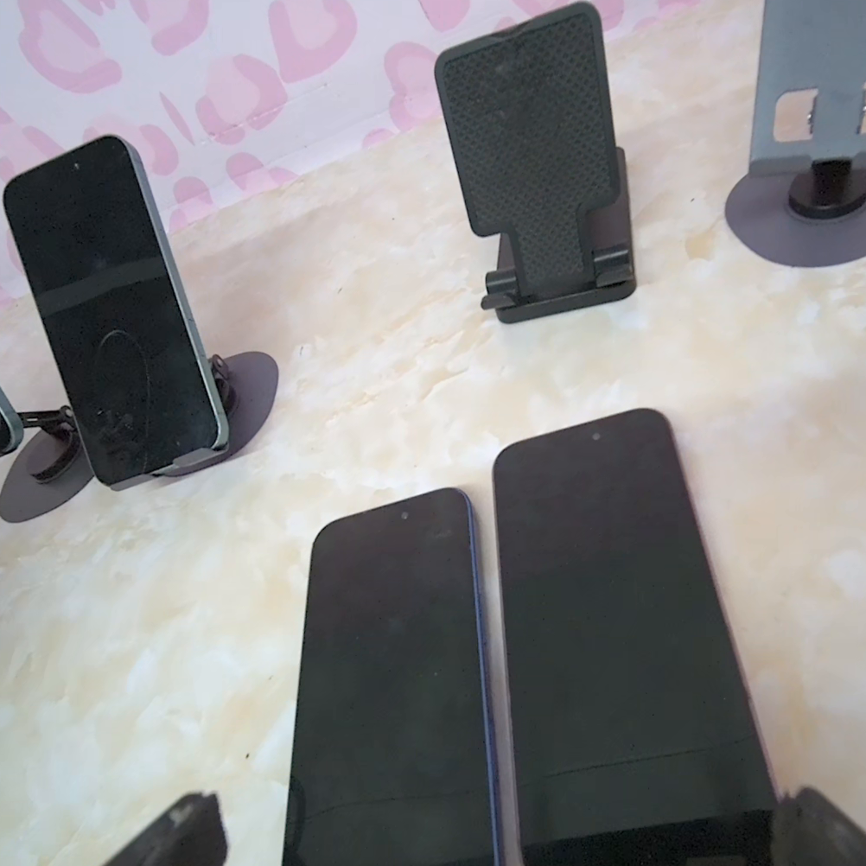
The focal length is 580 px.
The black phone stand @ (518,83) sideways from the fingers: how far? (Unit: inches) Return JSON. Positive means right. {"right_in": 0.5}
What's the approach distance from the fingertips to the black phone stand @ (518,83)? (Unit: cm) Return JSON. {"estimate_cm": 21.9}
